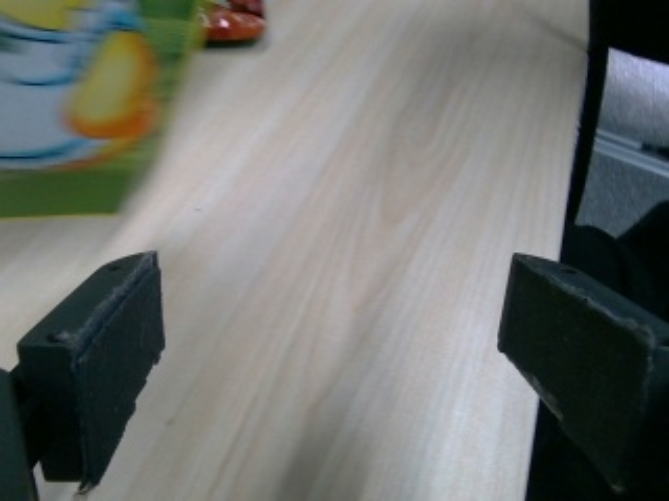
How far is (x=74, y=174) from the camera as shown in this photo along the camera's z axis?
5.75 inches

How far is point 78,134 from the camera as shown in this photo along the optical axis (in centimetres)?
13.6

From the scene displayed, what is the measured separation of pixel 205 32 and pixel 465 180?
0.508 ft

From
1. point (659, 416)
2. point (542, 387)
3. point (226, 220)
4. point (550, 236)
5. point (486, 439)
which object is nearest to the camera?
point (659, 416)

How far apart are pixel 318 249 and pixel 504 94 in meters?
0.15

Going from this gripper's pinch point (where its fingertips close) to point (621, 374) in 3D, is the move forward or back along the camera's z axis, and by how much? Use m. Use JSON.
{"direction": "back", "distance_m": 0.044}

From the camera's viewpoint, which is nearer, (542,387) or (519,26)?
(542,387)

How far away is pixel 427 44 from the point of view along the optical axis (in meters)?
0.27

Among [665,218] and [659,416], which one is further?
[665,218]

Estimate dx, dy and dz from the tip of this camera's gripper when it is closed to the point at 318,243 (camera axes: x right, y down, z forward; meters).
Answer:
(-0.005, -0.010, 0.065)

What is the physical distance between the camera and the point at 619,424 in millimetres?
70

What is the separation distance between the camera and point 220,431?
136 millimetres

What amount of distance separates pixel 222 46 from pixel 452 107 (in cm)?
12.6

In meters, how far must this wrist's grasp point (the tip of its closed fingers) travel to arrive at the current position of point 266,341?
0.05

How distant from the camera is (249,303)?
0.16m

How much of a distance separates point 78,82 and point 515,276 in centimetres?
12.8

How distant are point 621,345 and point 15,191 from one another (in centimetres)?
17.2

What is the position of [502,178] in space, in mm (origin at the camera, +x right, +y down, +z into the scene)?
(76, -33, 215)

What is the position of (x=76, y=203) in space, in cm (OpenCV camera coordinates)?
(-9.6, -1.7, 16.0)

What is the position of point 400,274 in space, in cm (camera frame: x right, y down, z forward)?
(2.5, 0.9, 17.8)

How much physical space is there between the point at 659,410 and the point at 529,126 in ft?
0.66

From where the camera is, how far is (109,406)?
2.72 inches

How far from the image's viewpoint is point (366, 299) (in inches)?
6.66

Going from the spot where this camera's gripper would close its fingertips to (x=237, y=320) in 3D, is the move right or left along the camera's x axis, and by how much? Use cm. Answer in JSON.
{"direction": "left", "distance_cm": 3.3}

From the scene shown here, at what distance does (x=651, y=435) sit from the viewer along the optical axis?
68mm

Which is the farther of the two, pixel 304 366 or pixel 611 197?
pixel 611 197

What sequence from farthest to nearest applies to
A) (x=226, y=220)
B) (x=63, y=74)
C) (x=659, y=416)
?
(x=226, y=220) > (x=63, y=74) > (x=659, y=416)
